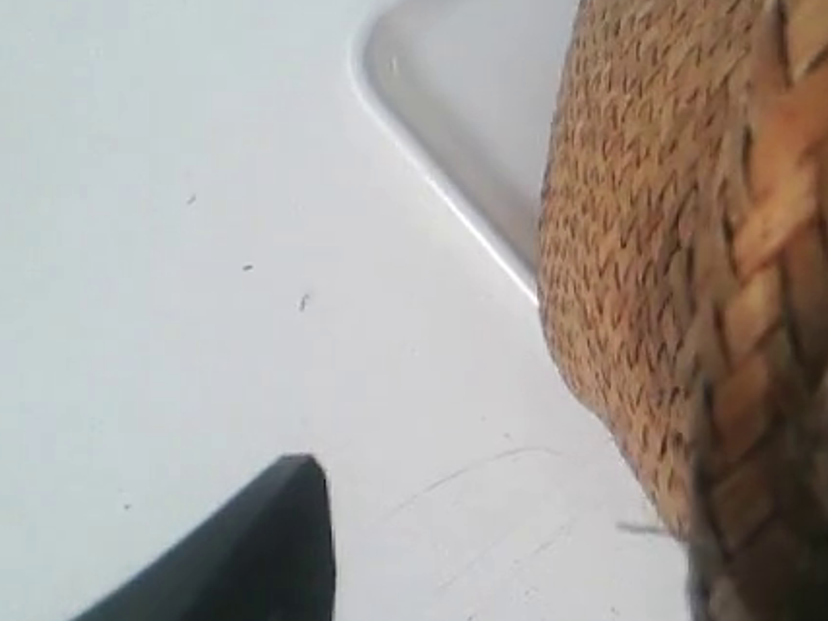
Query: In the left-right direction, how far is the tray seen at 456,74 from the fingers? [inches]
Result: left 1.5 inches
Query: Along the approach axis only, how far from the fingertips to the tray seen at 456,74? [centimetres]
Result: around 26.9 centimetres
